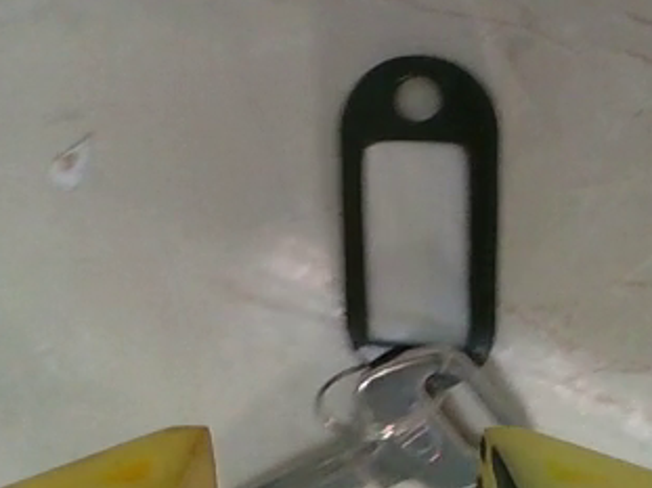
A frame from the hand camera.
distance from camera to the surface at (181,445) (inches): 3.4
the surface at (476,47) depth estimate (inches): 4.2
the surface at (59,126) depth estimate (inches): 5.2
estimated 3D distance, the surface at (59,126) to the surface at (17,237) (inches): 0.9
